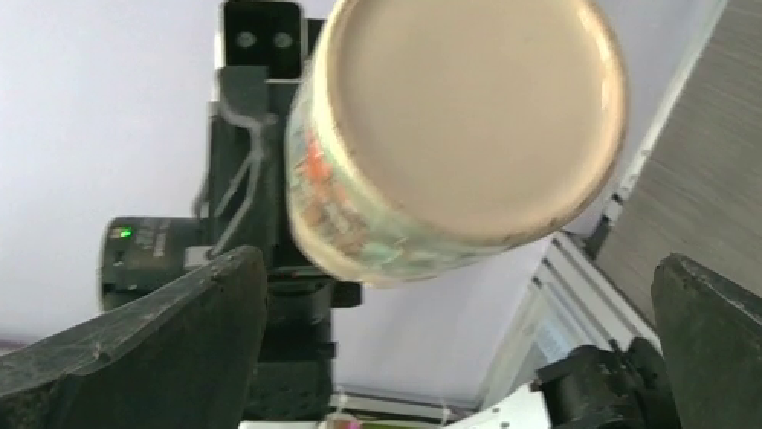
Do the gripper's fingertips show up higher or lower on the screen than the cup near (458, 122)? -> Lower.
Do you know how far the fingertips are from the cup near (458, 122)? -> 3.2 centimetres.
